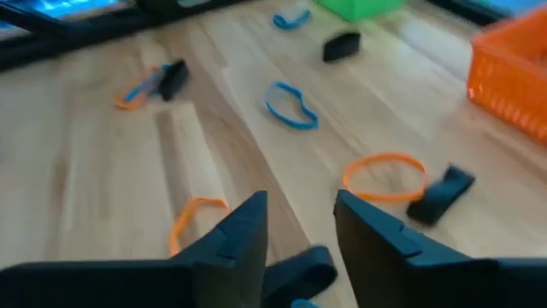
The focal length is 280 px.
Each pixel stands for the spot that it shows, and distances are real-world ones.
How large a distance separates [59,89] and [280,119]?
30.6cm

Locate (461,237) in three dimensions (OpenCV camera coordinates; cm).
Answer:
(12.4, 5.6, 18.6)

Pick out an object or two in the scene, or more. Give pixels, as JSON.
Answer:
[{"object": "orange ring", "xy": [385, 174]}, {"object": "black band", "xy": [298, 269]}]

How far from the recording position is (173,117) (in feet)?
0.978

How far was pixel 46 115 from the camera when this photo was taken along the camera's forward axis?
325mm

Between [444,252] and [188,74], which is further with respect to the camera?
[188,74]

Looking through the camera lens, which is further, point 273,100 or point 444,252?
point 273,100

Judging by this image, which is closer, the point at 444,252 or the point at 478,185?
the point at 444,252

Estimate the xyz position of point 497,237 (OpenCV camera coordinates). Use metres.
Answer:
(0.147, 0.056, 0.184)

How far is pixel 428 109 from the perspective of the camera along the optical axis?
0.266 meters

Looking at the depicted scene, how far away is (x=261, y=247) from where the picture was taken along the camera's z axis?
84 mm

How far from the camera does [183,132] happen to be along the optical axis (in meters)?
0.282

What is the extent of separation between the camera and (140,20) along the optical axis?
433mm

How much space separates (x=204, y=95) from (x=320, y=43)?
16.5cm

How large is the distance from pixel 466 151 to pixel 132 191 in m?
0.286

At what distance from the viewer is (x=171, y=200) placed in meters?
0.230

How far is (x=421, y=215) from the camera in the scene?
18.7 centimetres

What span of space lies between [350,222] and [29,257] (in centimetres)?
25.3
